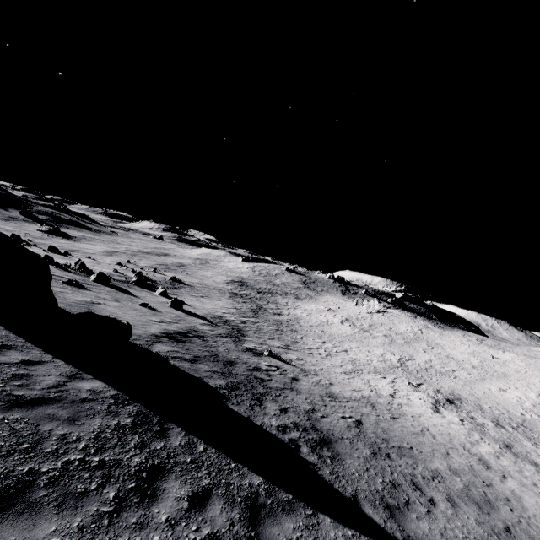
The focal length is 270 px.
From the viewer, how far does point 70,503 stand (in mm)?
4203

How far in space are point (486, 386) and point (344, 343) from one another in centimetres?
1520

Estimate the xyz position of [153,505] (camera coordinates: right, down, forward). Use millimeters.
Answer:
(-2023, 4111, 4707)

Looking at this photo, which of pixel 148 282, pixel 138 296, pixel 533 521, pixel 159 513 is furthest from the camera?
pixel 148 282

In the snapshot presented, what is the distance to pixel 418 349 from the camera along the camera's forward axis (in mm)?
38188

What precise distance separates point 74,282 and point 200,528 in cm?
2247

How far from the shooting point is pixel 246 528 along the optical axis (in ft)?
16.4

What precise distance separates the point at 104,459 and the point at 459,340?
55392mm

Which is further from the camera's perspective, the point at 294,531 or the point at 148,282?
the point at 148,282

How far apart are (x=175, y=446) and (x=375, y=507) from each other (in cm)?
536

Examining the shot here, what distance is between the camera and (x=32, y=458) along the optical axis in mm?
4660

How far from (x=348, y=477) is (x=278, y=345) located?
1789 cm

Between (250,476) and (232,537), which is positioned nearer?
(232,537)

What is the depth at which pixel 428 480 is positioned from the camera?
9.25 m

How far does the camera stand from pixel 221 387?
10.7m

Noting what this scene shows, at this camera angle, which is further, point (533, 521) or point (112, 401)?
point (533, 521)

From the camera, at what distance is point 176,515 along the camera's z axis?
15.4 feet

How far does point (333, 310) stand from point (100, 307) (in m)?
53.5

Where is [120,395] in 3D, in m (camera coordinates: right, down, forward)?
(-4.13, 3.46, 7.45)

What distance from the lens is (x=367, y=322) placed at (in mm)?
53250

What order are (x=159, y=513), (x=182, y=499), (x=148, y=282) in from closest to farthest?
(x=159, y=513), (x=182, y=499), (x=148, y=282)

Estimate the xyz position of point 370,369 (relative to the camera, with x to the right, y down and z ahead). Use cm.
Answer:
(1001, 993, 2681)

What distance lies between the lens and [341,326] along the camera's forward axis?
48250mm
